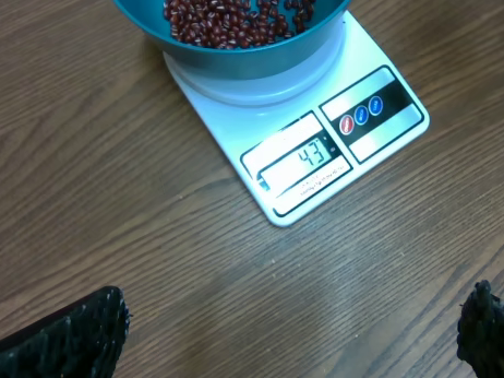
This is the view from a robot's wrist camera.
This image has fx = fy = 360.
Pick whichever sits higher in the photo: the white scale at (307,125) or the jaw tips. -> The white scale at (307,125)
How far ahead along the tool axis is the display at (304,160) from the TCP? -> 17.6 cm
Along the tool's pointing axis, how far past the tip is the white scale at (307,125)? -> 19.2 cm
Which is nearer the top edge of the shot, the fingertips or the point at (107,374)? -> The fingertips
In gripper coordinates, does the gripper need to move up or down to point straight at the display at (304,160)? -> Down
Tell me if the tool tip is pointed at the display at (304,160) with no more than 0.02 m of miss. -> No
